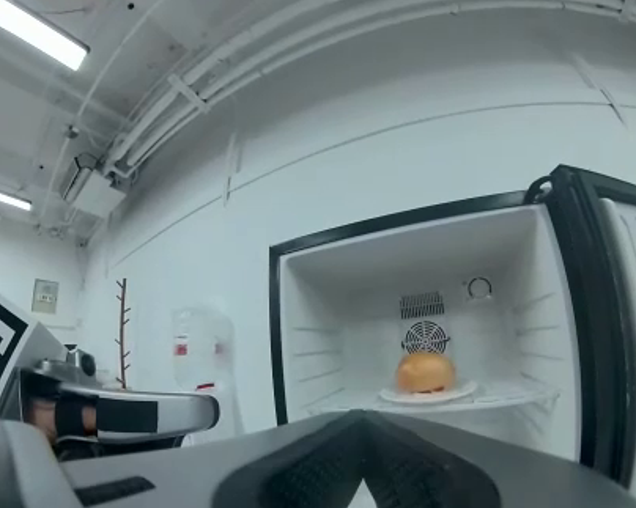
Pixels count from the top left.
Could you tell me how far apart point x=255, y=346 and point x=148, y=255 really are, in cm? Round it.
approximately 166 cm
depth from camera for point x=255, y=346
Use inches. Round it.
approximately 47 in
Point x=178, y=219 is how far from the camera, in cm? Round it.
approximately 195 cm
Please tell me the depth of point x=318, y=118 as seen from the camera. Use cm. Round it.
approximately 147 cm
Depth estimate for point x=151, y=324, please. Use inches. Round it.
approximately 70 in
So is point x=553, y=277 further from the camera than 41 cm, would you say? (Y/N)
N
